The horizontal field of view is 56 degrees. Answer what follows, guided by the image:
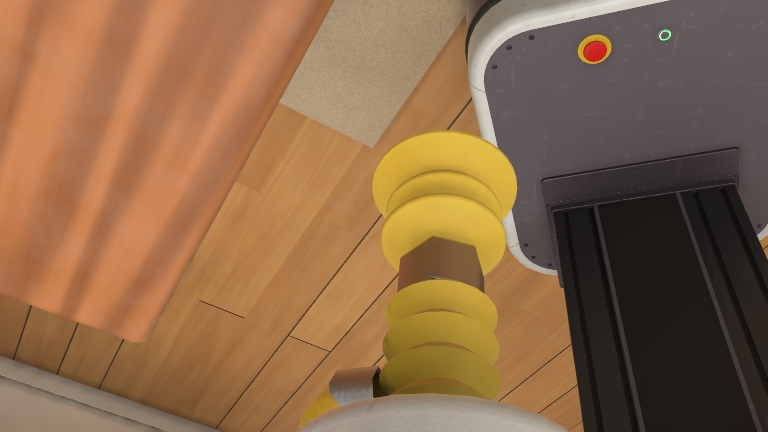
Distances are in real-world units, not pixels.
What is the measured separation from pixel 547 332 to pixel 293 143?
852 millimetres

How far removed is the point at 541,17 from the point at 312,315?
1.12 m

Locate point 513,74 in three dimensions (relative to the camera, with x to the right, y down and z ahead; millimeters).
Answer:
(197, -215, 1092)

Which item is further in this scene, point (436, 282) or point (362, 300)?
point (362, 300)

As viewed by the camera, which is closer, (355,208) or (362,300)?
(355,208)

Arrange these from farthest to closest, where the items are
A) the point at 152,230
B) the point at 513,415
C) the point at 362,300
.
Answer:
the point at 362,300, the point at 152,230, the point at 513,415

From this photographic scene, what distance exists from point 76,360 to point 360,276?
0.97 meters

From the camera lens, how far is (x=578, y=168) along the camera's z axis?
120.3 cm

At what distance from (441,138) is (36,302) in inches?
24.38

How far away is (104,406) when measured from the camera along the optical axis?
221.0 centimetres

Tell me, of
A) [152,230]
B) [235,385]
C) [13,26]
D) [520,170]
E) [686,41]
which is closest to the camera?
[13,26]

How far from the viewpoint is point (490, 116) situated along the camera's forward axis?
3.765ft

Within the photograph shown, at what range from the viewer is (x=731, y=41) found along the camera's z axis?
3.376ft

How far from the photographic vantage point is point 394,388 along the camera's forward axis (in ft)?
0.30

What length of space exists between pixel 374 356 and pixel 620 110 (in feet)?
3.69

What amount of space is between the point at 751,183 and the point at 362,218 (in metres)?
0.81

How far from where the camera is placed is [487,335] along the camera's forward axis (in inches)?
3.76

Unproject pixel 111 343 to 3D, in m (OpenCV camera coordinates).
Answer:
(-0.785, 0.367, 2.068)

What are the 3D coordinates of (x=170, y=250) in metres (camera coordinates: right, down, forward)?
(-0.172, 0.028, 0.580)

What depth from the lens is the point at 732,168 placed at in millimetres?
1170

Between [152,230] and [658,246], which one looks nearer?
[152,230]

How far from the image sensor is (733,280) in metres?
1.04

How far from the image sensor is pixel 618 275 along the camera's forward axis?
43.45 inches
